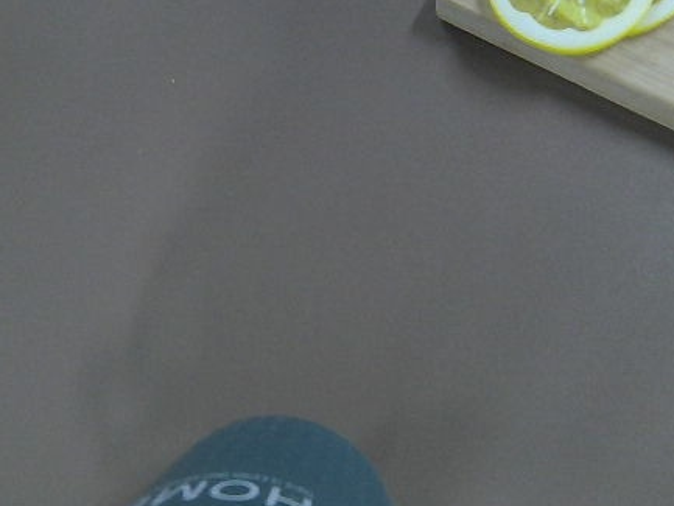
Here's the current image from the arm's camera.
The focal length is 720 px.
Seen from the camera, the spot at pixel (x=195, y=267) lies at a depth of 28 centimetres.
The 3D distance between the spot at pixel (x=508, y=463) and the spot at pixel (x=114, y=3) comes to 24 centimetres.
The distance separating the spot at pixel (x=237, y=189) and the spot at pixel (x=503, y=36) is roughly 12 centimetres.
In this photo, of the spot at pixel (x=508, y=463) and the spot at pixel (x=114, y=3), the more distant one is the spot at pixel (x=114, y=3).
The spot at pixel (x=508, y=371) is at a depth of 26 centimetres.
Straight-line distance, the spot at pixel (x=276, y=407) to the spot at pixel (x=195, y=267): 6 centimetres.
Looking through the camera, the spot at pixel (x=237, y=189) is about 29 centimetres away.
